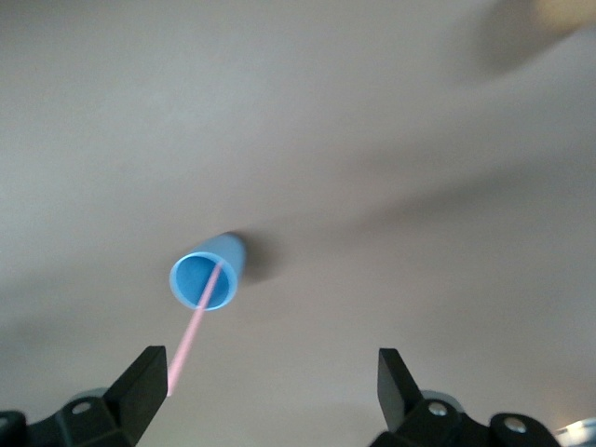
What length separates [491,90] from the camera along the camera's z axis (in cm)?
44.2

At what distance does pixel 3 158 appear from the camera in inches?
20.53

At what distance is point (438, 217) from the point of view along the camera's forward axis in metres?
0.50

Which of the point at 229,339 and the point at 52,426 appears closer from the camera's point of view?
the point at 52,426

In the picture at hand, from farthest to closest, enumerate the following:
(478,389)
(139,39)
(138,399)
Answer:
1. (478,389)
2. (139,39)
3. (138,399)

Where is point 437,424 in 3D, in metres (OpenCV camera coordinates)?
(0.037, 0.054, 0.097)

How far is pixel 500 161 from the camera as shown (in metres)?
0.47

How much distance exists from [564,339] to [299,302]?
404 millimetres

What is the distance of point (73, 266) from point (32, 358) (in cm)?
21.0

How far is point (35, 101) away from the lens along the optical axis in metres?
0.49

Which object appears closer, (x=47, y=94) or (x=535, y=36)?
(x=535, y=36)

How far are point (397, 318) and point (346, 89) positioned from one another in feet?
1.11

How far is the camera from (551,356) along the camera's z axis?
1.796 feet

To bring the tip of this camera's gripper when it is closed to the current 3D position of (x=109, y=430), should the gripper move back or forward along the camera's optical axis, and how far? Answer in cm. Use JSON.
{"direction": "back", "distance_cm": 7.0}

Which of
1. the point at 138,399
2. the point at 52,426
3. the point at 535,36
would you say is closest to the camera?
the point at 52,426

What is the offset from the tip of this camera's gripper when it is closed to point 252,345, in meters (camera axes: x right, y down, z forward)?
(-0.067, 0.136, 0.423)

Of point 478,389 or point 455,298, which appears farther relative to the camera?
point 478,389

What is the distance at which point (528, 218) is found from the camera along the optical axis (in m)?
0.49

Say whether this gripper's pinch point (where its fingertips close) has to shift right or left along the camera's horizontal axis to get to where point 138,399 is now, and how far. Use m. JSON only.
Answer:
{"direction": "left", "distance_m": 0.045}

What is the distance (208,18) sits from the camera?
44.4 centimetres

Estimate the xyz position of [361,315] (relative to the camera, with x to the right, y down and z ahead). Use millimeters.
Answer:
(94, 139, 554)

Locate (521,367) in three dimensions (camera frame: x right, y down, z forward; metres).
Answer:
(0.346, 0.223, 0.558)

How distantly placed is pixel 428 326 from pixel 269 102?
1.319 ft

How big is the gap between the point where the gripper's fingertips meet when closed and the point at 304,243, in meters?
0.36

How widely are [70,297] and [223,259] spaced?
0.33m

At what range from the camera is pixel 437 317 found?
1.784 ft

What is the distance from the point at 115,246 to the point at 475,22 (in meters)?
0.57
